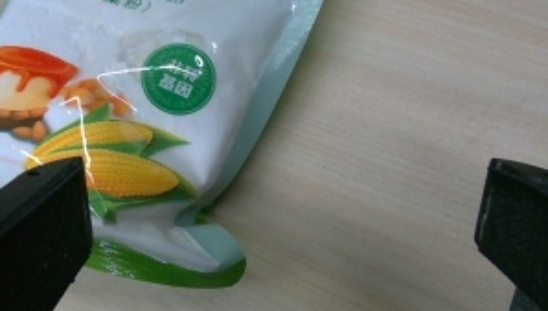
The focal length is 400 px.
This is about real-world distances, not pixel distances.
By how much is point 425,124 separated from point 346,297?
0.071 metres

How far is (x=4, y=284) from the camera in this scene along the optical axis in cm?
5.9

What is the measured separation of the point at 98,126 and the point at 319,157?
0.082 metres

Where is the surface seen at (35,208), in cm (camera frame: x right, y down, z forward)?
(-4.0, 0.9, 6.5)

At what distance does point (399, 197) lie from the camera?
5.92 inches

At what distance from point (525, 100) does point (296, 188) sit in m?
0.090

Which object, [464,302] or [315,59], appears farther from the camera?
[315,59]

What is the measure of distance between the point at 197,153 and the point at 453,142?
94mm

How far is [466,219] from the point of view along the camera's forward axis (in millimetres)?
145

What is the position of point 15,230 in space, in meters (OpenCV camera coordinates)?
(-0.041, 0.012, 0.061)

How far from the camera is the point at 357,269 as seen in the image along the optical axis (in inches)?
5.76

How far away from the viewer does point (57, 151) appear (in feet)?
0.392

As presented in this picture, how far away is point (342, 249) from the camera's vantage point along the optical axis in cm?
14.9

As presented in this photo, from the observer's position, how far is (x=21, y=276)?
6.2 centimetres

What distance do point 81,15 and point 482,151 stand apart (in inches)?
6.28

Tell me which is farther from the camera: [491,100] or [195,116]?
[491,100]

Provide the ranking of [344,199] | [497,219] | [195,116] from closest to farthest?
[497,219] < [195,116] < [344,199]

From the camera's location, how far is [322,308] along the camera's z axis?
14.5 cm

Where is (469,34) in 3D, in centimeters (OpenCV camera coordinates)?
(7.8, -4.9, 16.3)

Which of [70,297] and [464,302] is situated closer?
[464,302]

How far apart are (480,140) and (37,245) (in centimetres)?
14.5

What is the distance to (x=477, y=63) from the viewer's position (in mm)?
159

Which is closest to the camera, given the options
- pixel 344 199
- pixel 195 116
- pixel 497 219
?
pixel 497 219
